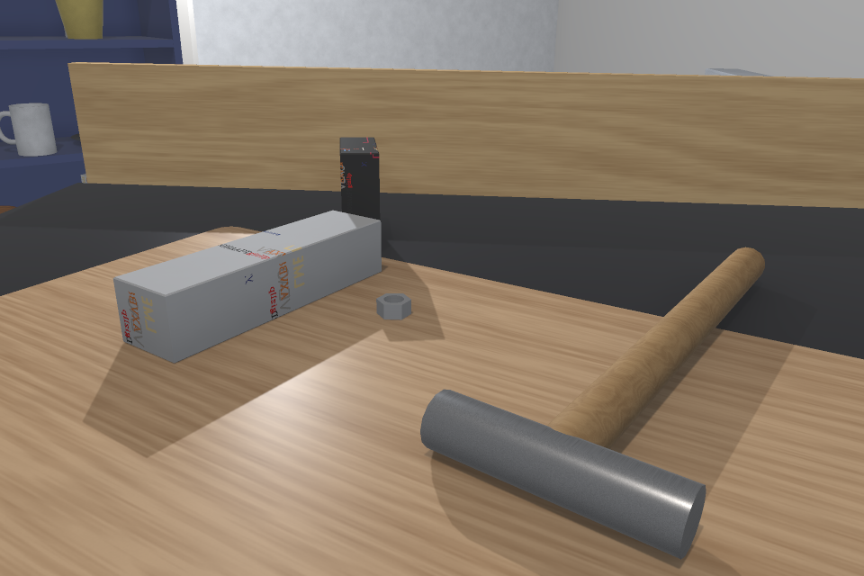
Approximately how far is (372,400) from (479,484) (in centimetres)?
8.1

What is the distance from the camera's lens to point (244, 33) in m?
3.18

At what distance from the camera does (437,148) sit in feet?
2.52

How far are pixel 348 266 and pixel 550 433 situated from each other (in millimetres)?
246

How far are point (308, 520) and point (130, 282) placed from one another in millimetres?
189

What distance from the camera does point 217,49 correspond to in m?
3.13

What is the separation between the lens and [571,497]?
256 millimetres

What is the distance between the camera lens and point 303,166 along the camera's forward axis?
78.6cm

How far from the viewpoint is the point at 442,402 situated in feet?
0.96

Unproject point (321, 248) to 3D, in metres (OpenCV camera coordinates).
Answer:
(-0.072, -0.026, 0.454)

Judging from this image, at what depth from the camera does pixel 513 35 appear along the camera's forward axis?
4120mm

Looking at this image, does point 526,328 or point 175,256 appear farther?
point 175,256

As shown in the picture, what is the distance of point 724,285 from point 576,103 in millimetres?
365

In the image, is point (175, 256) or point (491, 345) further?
point (175, 256)

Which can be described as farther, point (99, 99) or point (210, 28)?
point (210, 28)

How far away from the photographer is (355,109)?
759mm

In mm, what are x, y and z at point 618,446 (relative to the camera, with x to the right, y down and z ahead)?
(83, 71, 309)
